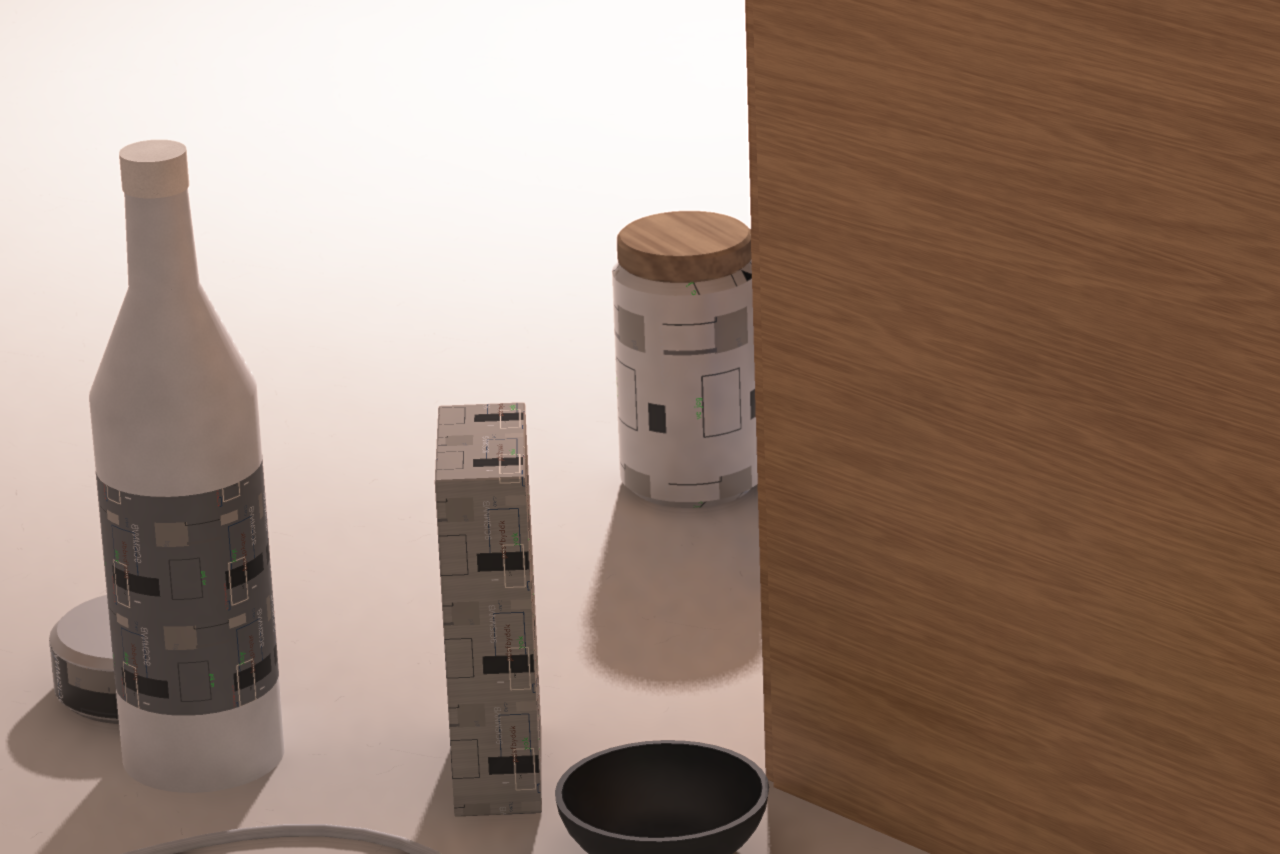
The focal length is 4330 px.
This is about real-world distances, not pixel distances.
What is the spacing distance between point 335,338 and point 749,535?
14.73 inches

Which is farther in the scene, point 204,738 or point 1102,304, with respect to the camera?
point 204,738

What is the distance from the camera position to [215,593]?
196.7 centimetres

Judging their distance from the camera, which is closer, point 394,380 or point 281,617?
point 281,617

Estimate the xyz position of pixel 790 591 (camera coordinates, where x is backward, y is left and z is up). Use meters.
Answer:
(-1.938, -0.067, -0.074)

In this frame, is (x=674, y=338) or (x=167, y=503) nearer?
(x=167, y=503)

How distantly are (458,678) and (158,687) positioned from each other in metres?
0.145

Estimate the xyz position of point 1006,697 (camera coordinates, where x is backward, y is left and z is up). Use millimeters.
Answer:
(-1860, -157, -116)

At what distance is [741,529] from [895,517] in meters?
0.380

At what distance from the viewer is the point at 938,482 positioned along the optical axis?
1849 millimetres

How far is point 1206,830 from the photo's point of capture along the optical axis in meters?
1.799

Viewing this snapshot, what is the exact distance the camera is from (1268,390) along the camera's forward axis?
5.578 ft

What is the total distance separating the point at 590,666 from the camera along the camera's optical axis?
2.109 metres

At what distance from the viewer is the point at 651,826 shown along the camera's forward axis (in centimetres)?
194.9

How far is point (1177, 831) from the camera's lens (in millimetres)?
1811

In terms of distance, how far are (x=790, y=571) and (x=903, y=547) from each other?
0.246 ft

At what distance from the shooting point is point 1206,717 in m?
1.779
